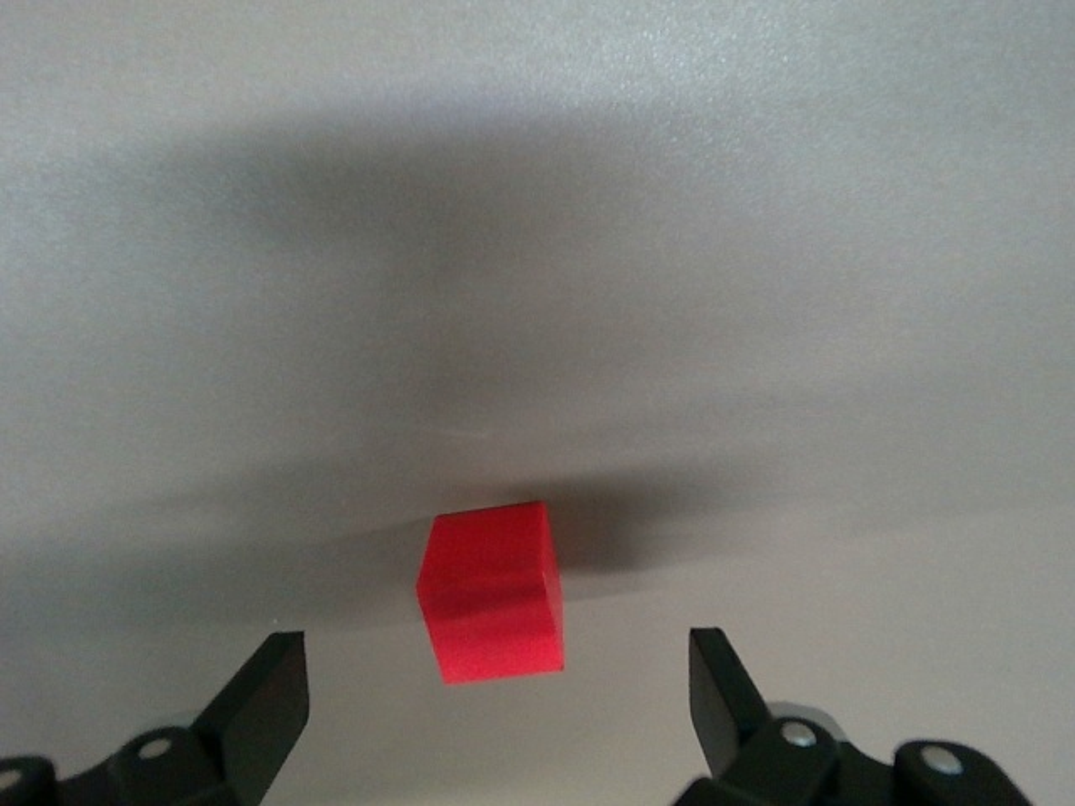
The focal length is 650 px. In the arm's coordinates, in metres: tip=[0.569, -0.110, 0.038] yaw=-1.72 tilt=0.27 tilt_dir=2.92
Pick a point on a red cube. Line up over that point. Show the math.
Red cube: at (491, 600)
Going straight down, the gripper lands at: (501, 610)
Offset right in the picture: about -0.003 m
Offset up in the picture: about 0.004 m
Picture right, in the arm's axes = (cos(yaw), sin(yaw)) = (cos(-1.72), sin(-1.72)) = (-0.149, -0.989)
Picture up, in the arm's axes = (-sin(yaw), cos(yaw)) = (0.989, -0.149)
Move = offset right * picture right + offset up * picture up = -0.003 * (-0.149, -0.989) + 0.004 * (0.989, -0.149) = (0.004, 0.002) m
New position = tip + move = (0.569, -0.110) + (0.004, 0.002) = (0.573, -0.108) m
Distance to move = sqrt(0.004^2 + 0.002^2) = 0.004 m
Already lined up (within 0.02 m)? 0.004 < 0.02, so yes
